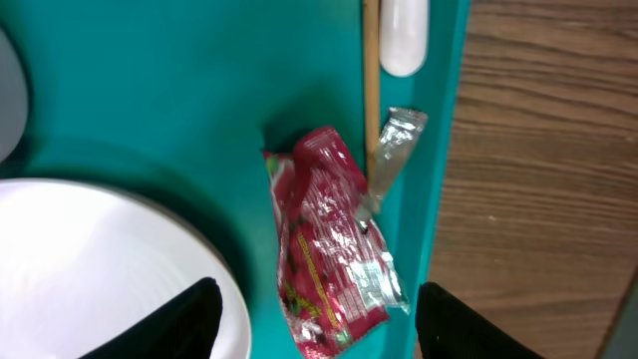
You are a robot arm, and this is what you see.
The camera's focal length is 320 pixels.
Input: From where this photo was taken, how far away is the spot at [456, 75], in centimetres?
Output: approx. 14.7 cm
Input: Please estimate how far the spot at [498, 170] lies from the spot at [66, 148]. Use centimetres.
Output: approx. 23.4 cm
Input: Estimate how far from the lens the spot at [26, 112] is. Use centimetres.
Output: approx. 15.2 cm
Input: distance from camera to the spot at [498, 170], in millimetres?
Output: approx. 185 mm
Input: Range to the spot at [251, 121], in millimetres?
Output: approx. 164 mm
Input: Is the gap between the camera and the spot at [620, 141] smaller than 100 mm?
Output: no
